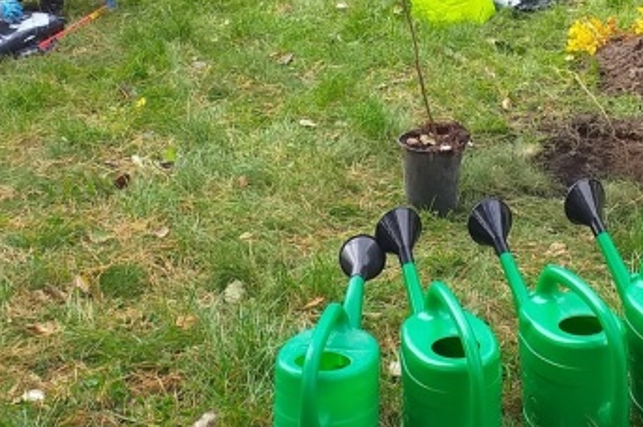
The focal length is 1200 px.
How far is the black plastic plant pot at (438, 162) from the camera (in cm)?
398.2
